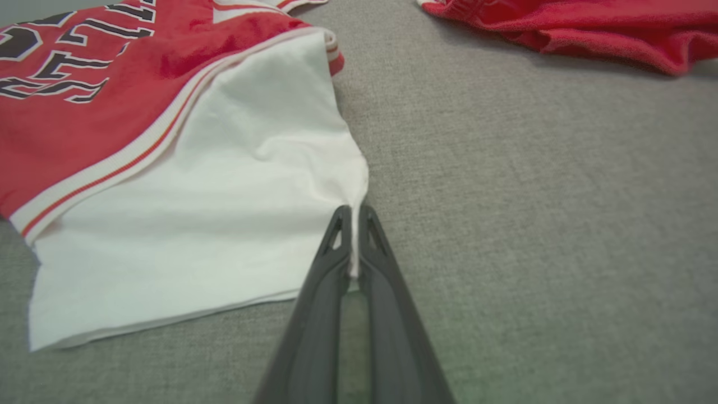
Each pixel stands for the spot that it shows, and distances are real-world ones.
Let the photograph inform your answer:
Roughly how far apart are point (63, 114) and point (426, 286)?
206mm

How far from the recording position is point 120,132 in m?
0.128

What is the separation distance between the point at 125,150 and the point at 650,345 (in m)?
0.210

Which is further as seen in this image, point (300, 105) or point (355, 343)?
point (300, 105)

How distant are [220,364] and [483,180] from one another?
0.381 ft

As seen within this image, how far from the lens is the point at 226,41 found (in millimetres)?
135

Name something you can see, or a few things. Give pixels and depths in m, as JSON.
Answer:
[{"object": "garment", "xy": [169, 186], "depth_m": 0.111}]

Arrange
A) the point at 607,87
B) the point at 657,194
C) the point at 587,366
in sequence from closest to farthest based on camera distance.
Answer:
1. the point at 587,366
2. the point at 657,194
3. the point at 607,87

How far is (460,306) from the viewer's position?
0.291ft

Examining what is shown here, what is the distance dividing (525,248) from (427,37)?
14.4 centimetres

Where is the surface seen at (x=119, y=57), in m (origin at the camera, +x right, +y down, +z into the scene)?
(-0.146, -0.088, 0.163)

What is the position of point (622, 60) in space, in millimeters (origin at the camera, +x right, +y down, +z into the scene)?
(155, -81, 151)

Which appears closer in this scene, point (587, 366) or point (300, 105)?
point (587, 366)

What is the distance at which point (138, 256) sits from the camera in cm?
10.1

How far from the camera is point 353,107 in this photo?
0.457ft

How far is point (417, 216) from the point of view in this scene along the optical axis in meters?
0.106

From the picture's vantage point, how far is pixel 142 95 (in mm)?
140

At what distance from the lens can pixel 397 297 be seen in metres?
0.066
